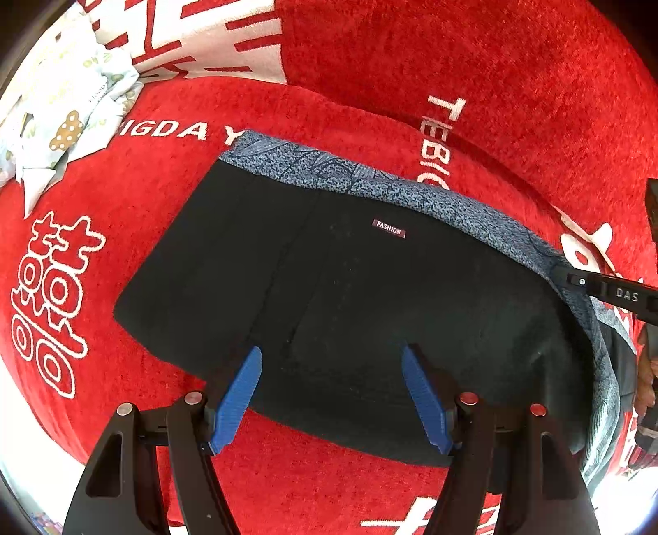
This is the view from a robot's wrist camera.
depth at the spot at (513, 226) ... 7 inches
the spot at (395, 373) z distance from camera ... 6 inches
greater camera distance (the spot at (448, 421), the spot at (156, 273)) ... the spot at (156, 273)
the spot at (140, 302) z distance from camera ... 6 inches
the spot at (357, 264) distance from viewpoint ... 6 inches
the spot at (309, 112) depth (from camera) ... 9 inches
